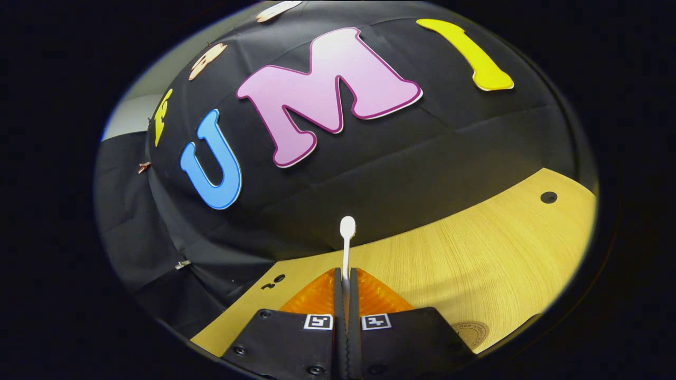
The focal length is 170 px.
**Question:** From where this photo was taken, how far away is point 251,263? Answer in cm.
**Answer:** roughly 59.2 cm

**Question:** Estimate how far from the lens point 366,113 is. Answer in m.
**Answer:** roughly 0.296 m

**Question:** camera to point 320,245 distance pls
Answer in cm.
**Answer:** roughly 49.1 cm

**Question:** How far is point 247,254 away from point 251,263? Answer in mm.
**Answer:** roughly 50 mm

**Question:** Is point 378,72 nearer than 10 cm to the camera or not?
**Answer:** no

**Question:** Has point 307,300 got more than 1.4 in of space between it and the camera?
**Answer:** yes

